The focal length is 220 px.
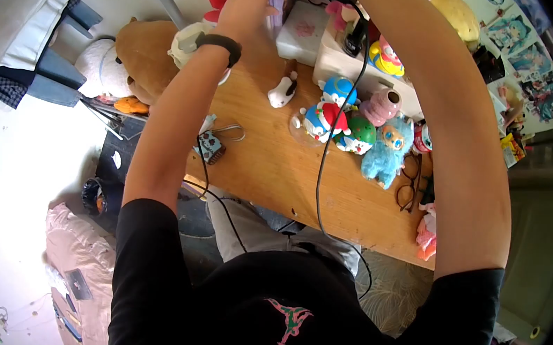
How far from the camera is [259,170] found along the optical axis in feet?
1.48

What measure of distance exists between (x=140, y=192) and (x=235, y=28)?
28.7 cm

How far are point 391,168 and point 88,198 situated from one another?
58.20 inches

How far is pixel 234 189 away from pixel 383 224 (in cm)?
34.5

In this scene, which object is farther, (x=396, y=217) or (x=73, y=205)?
(x=73, y=205)

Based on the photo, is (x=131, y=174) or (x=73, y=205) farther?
(x=73, y=205)

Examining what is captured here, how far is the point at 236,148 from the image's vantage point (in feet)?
1.49

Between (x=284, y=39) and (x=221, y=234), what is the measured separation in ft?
1.83

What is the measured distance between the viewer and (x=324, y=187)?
1.463 feet

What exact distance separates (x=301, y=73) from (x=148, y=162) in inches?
14.87

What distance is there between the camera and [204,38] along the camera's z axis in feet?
0.88

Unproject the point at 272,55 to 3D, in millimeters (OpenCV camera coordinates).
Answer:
(-5, -272, 448)

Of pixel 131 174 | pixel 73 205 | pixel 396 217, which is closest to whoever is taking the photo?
pixel 131 174

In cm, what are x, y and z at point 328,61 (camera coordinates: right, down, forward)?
(9.6, -19.7, 34.1)

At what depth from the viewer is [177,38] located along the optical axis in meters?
0.32

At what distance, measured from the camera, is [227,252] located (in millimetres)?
612

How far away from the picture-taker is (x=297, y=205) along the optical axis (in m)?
0.45

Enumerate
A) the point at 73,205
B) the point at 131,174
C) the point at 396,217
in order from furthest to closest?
the point at 73,205 > the point at 396,217 > the point at 131,174

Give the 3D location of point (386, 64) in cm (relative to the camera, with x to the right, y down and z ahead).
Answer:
(16.9, -16.2, 26.5)

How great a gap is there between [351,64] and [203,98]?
0.25 metres

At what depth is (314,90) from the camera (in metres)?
0.46

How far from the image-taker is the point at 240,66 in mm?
461
